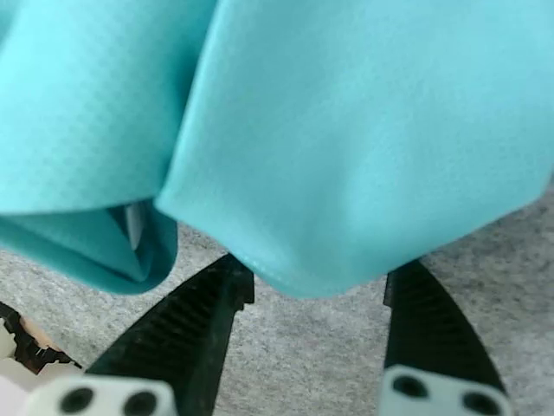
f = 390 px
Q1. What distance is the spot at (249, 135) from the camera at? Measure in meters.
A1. about 0.072 m

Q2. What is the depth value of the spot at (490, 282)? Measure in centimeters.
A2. about 10.9 cm

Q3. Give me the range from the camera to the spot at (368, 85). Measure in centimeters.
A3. about 7.2 cm

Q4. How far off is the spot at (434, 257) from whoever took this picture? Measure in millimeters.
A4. about 110 mm

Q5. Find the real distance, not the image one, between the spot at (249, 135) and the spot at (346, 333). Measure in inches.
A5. about 4.0 in

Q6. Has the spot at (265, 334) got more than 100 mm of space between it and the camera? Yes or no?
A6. yes

